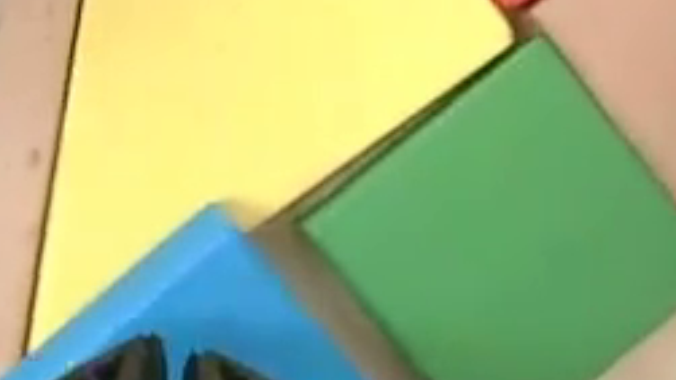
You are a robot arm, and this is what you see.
Prompt: Which would a vertical shutter slit moving right-to-left across the frame expose first, the green square or the small light blue triangle at pixel <184, 313>?
Response: the green square

Prompt: Starting at the green square and applying the offset to the small light blue triangle at pixel <184, 313> twice, on which side of the small light blue triangle at pixel <184, 313> do you land, left or right?
Response: left

